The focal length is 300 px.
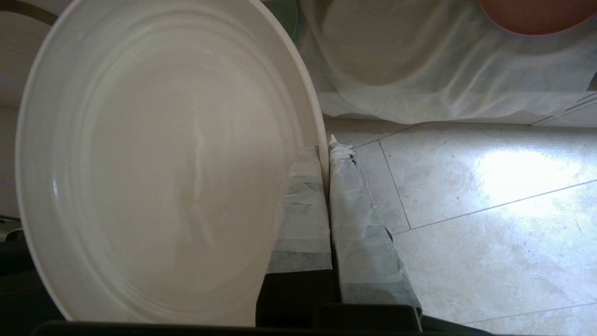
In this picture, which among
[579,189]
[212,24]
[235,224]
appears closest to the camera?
[212,24]

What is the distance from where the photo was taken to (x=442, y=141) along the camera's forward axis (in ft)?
3.239

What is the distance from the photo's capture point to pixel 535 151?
0.897 meters

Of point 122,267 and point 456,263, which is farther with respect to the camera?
point 456,263

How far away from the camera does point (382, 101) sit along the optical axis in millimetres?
654

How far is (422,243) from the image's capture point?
1.005 metres

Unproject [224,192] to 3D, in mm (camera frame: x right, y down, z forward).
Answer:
(-46, 14, 180)

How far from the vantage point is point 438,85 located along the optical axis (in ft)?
1.915

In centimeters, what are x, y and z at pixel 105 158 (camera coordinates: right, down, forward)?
(-12.6, -0.7, 19.2)

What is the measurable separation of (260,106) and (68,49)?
0.376ft

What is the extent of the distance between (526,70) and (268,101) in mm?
579

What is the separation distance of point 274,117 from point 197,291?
0.383ft

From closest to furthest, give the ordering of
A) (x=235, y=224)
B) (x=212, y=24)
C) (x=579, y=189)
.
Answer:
(x=212, y=24), (x=235, y=224), (x=579, y=189)

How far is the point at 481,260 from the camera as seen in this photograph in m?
0.943

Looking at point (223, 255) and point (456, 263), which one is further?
point (456, 263)

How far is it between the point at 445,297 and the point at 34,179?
1.095 metres

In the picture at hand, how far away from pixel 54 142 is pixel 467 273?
1.087 m

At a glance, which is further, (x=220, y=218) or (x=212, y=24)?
(x=220, y=218)

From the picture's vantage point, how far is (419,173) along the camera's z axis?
1.011 metres

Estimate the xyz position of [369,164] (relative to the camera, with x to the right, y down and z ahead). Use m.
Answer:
(0.242, -0.019, 1.070)

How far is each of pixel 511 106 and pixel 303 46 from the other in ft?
1.509

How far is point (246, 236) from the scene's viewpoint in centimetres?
17.7

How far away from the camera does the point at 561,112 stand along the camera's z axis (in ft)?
2.149
